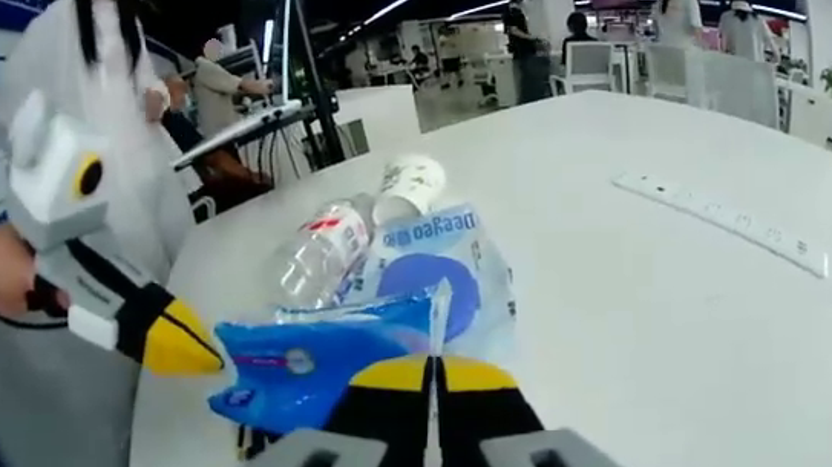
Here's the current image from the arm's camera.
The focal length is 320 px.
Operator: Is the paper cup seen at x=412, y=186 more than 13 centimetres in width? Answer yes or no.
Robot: No.
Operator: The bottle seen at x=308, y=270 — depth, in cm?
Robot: Approximately 24 centimetres.
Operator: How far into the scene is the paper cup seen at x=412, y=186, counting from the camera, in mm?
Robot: Approximately 321 millimetres.
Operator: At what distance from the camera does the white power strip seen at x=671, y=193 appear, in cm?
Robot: Approximately 30 centimetres.
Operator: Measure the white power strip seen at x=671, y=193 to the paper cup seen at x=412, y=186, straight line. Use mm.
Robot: Approximately 302 millimetres.
